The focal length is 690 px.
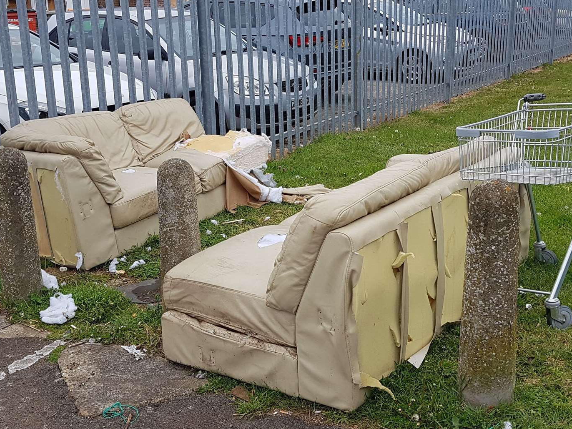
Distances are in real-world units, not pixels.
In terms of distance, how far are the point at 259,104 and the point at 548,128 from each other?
508 cm

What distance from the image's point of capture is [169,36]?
7224 millimetres

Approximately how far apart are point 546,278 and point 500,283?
6.35 ft

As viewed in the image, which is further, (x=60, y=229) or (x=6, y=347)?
(x=60, y=229)

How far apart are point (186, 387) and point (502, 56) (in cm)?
1236

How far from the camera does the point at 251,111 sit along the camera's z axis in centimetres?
836

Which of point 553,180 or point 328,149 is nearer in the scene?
point 553,180

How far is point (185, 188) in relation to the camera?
4.36 meters

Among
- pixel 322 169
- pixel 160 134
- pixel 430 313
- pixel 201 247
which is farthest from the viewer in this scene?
pixel 322 169

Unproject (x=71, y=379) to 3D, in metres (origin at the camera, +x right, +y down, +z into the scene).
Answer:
(-1.16, 0.89, 3.75)

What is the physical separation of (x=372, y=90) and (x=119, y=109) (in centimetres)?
495

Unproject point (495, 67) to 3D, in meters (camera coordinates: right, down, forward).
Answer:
(4.24, -2.97, 13.97)

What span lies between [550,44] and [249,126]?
10616mm

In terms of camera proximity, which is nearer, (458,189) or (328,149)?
(458,189)

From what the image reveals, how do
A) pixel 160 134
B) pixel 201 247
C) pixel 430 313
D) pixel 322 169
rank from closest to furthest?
pixel 430 313
pixel 201 247
pixel 160 134
pixel 322 169

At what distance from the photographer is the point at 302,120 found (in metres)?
9.54

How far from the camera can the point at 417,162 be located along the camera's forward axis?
12.6 feet

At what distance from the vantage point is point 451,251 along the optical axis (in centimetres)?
393

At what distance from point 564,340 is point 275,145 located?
540cm

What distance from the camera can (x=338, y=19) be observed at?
9683 mm

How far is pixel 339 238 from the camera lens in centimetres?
300

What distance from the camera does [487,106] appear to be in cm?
1188

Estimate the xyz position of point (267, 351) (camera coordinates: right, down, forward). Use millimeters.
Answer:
(-91, 671, 3395)
